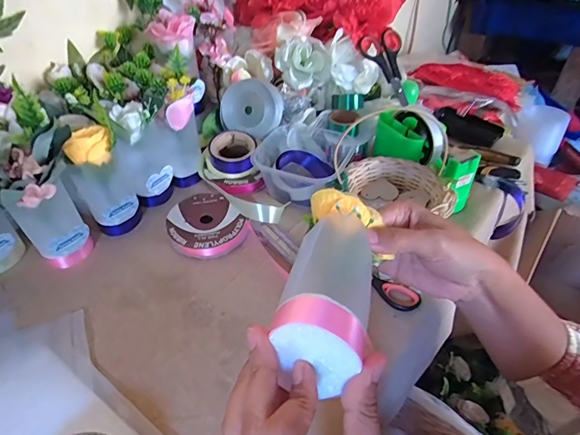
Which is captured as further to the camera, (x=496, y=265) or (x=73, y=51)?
(x=73, y=51)

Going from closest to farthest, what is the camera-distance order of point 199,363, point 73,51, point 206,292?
point 199,363
point 206,292
point 73,51

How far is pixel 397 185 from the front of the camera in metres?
0.515

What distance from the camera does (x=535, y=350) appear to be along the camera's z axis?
0.333m

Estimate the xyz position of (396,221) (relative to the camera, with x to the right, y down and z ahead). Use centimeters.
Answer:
(8.6, 0.2, 32.4)

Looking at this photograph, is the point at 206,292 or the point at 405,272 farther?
the point at 206,292

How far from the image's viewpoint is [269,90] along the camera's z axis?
524mm

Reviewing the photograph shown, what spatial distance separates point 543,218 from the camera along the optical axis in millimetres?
924

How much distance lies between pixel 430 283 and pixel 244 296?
186 millimetres

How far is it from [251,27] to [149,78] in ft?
0.713

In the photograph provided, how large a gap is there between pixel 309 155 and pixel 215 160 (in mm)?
130

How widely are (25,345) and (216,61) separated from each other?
42.3 centimetres

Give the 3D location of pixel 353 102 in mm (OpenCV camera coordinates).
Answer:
(93, -171, 578)

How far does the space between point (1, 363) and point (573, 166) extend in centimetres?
175.5

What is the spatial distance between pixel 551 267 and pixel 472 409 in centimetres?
49.1

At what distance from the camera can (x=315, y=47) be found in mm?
555

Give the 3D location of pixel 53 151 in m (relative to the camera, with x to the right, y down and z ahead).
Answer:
(-0.239, -0.067, 0.390)

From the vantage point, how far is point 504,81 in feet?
3.415

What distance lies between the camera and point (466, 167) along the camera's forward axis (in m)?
0.467

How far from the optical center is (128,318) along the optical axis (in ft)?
1.297

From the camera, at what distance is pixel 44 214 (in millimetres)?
412

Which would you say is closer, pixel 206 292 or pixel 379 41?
pixel 206 292

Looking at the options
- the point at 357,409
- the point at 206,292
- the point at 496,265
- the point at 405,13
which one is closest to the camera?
the point at 357,409
